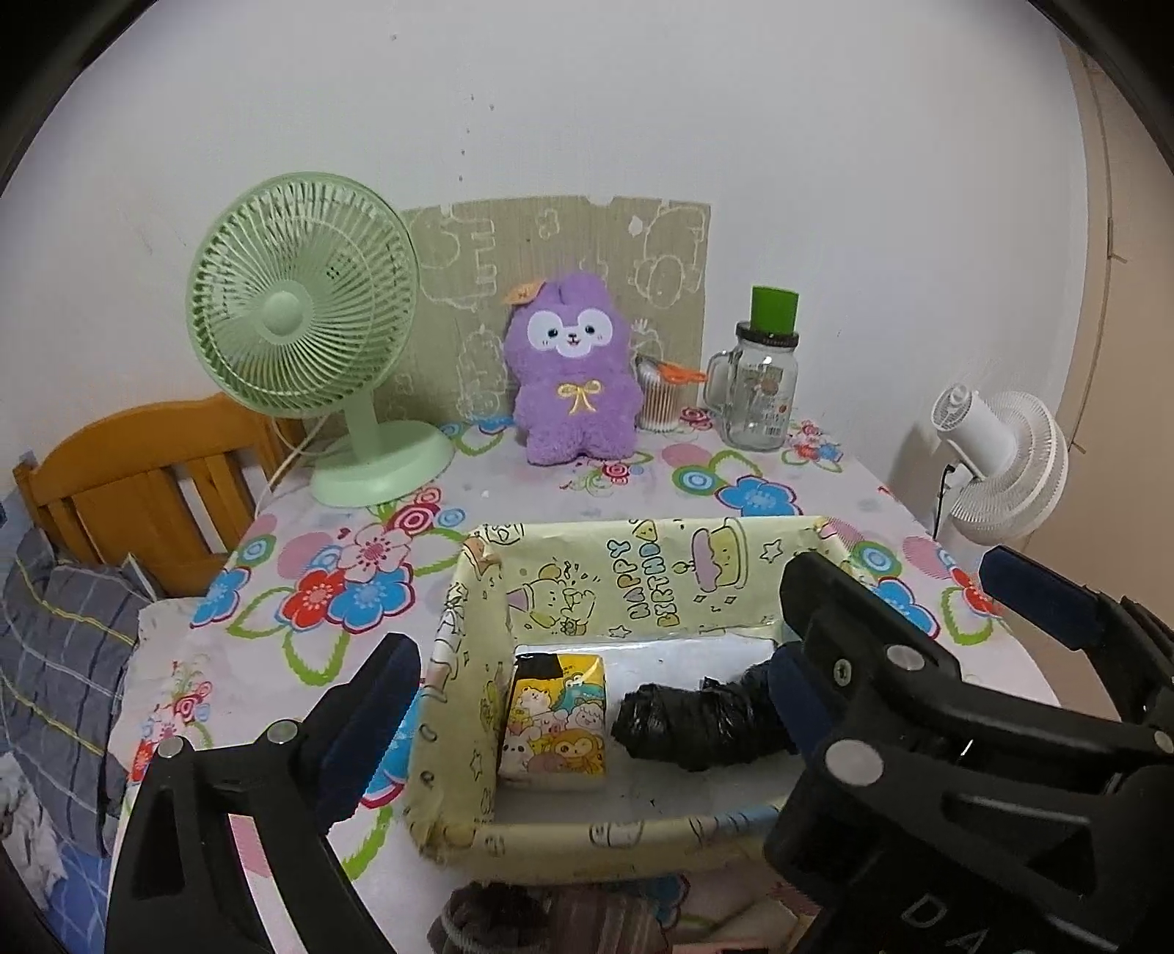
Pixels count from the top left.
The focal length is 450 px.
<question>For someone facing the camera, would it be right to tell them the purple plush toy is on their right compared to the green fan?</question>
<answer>no</answer>
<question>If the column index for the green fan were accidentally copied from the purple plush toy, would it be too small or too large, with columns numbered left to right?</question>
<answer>too large</answer>
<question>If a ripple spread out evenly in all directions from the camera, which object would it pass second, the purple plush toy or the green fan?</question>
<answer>the purple plush toy</answer>
